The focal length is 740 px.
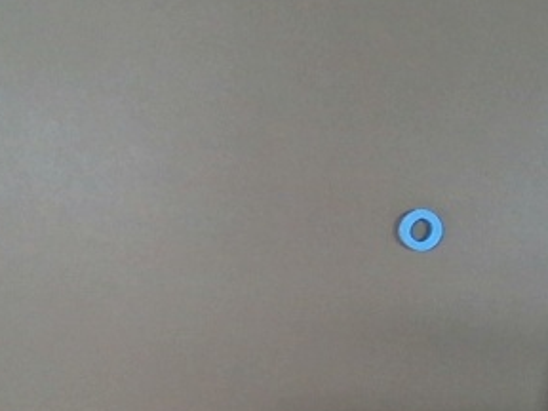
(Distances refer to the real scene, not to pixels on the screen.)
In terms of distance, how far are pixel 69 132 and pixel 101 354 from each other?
181 millimetres

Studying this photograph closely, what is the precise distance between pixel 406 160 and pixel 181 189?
0.591 feet

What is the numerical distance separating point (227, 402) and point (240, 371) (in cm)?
2.8

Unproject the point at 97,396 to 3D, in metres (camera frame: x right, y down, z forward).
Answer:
(-0.144, 0.156, 0.584)

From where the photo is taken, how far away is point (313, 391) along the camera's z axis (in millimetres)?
593

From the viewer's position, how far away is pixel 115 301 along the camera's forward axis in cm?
58.8

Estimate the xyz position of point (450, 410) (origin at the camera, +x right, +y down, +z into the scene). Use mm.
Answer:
(143, 167, 598)

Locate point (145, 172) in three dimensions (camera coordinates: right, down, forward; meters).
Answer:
(-0.104, -0.026, 0.593)

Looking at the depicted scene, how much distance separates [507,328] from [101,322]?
329 millimetres

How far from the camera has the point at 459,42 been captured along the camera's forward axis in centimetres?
60.9

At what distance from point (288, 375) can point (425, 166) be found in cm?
20.0

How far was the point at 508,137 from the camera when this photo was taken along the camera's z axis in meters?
0.608

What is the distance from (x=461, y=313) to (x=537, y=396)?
0.094 metres

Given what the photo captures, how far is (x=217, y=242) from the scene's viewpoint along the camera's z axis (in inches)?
23.36

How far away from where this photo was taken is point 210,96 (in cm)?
59.7

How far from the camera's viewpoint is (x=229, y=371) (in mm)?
590

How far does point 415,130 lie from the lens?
60.4cm

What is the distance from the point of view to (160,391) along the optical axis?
58.7 centimetres
